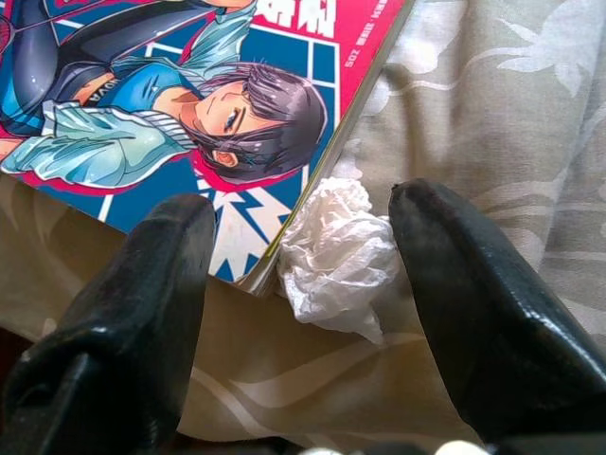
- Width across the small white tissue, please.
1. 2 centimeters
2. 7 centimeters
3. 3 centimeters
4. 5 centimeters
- 3
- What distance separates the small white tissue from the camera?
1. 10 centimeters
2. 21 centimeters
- 1
